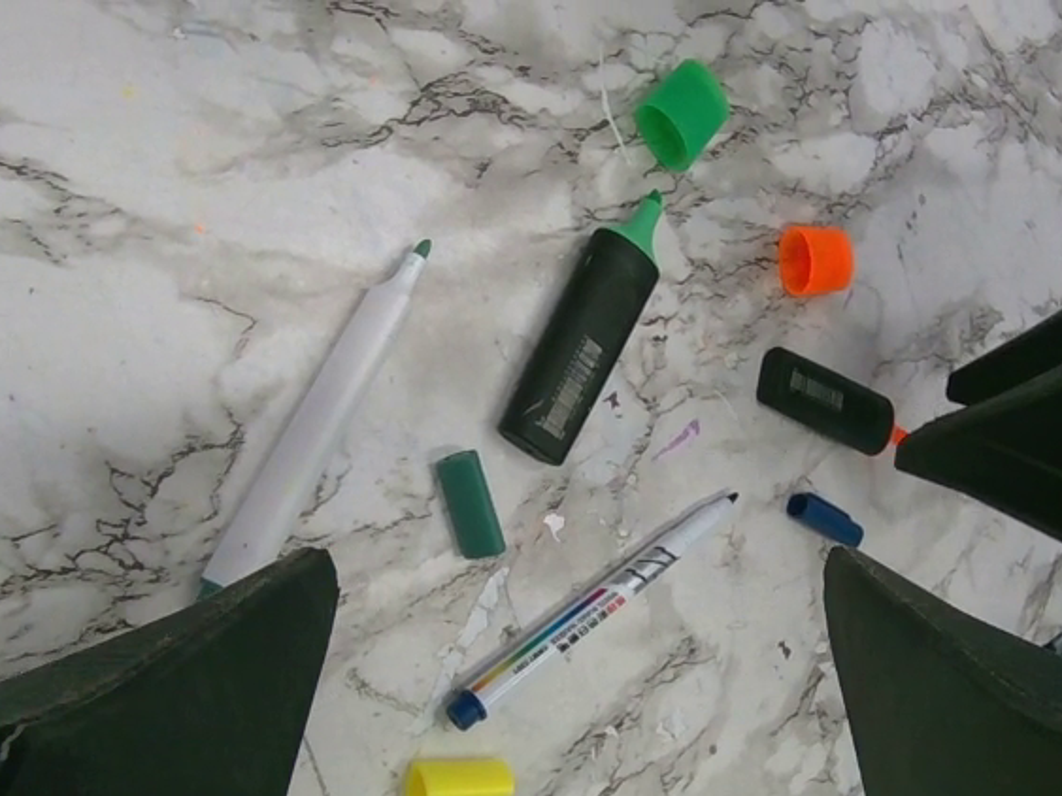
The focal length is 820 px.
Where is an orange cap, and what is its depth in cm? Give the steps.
Location: (812, 249)
Endpoints: (779, 261), (853, 261)
Size in the image = 853 - 779 = 74 px
Actual size: about 3.1 cm
Distance = focal length * actual size / size in the image = 820 * 3.1 / 74 = 34.4 cm
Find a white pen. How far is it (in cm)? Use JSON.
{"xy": [589, 608], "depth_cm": 26.2}
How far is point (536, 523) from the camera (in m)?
0.259
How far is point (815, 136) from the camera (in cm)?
34.6
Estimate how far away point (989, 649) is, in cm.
9.5
